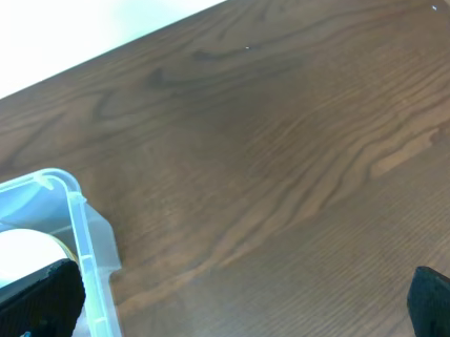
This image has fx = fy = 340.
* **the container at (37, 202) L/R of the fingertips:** left
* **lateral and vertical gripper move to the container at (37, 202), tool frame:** left by 19.3cm, then down by 9.1cm
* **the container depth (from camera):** 31.8cm
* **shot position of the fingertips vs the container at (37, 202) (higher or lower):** lower
